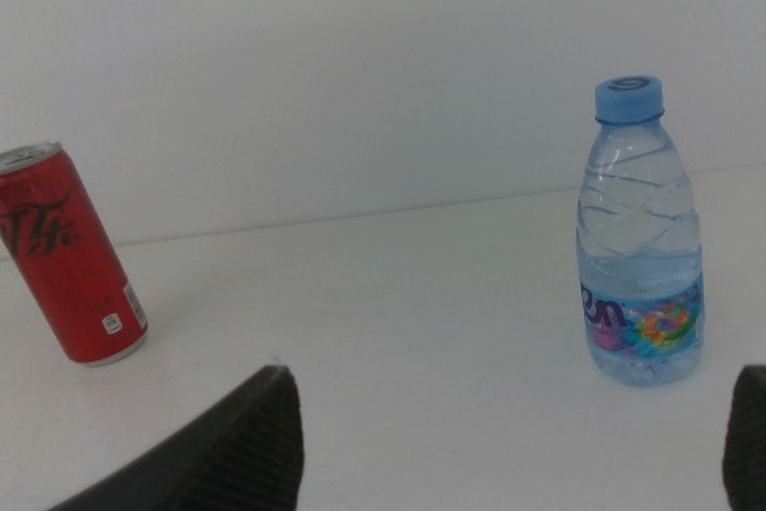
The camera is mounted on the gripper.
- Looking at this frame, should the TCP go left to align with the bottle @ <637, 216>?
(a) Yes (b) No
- b
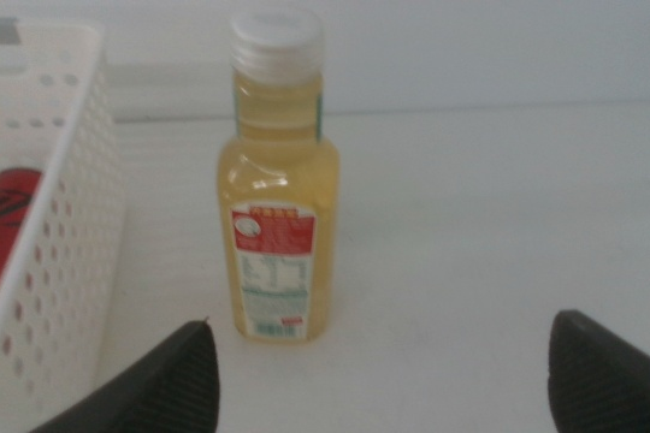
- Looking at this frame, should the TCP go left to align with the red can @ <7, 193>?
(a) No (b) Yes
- b
